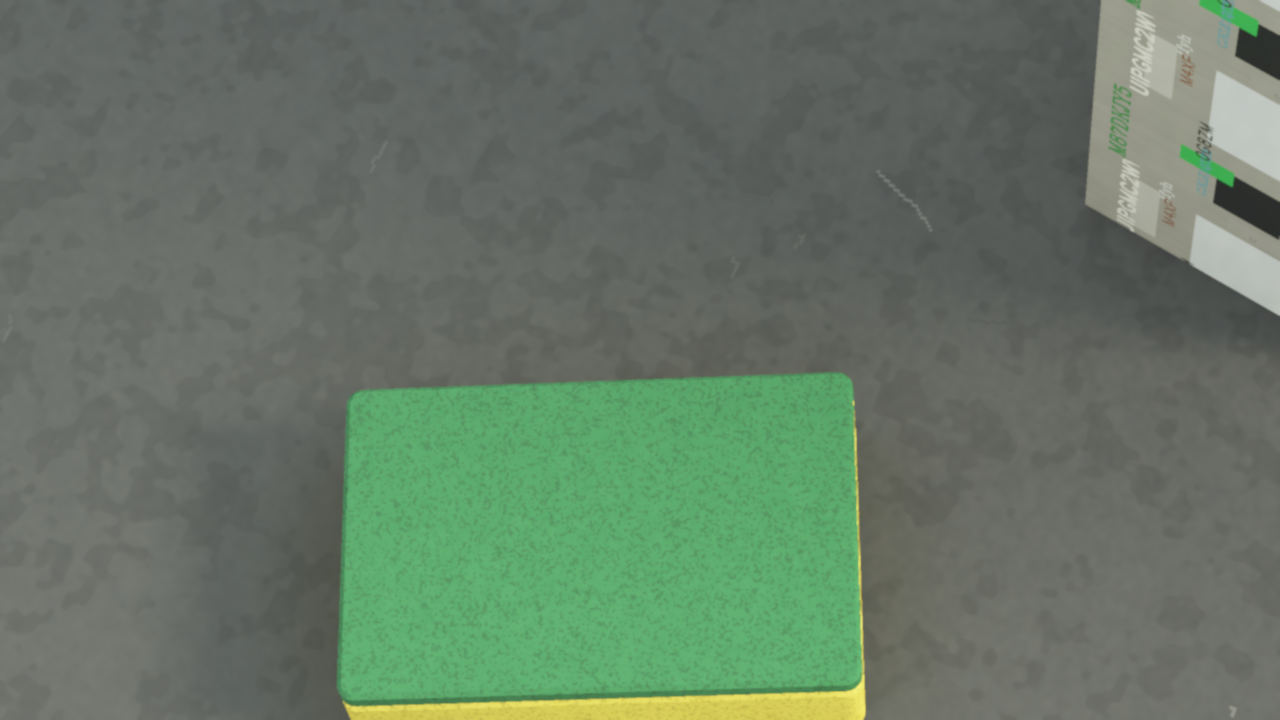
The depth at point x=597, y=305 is 31 inches.
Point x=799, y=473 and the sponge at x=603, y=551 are 2 inches apart.
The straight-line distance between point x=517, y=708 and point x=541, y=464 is 2 inches.
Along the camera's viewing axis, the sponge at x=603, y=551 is 29 inches out.
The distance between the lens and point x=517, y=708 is 29 inches.
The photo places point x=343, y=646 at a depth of 29 inches.
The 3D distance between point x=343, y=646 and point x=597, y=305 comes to 4 inches.
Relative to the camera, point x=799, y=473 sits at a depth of 29 inches.
